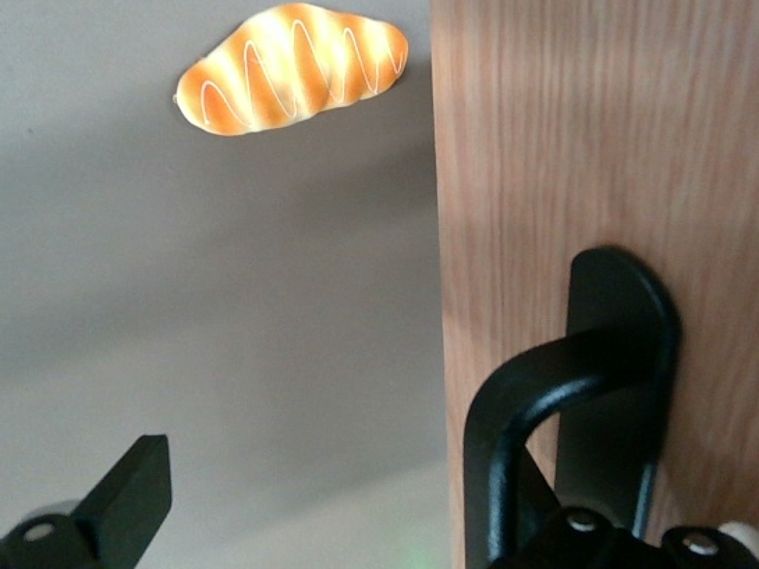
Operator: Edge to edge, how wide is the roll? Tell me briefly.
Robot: 6.0cm or so.
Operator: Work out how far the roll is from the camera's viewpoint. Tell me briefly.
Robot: 28.8cm or so.
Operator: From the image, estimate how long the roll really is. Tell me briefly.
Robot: Estimated 13.3cm.
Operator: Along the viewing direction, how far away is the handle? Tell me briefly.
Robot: Around 12.2cm.
